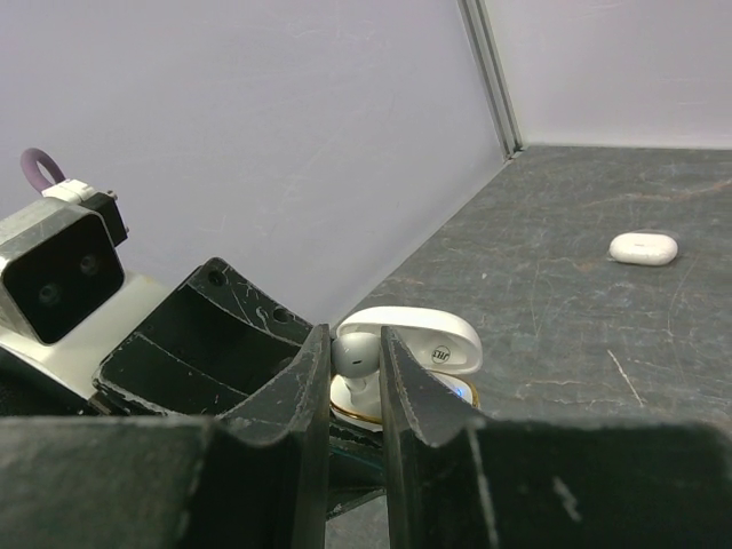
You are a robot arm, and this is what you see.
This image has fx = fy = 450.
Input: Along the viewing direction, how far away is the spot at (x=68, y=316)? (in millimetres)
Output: 167
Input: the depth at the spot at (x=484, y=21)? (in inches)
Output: 30.0
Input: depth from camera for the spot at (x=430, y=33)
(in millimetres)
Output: 737
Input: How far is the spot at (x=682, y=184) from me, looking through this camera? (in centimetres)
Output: 58.0
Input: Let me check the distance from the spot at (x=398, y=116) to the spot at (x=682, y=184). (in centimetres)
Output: 42.1
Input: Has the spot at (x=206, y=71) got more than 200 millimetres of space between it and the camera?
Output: Yes
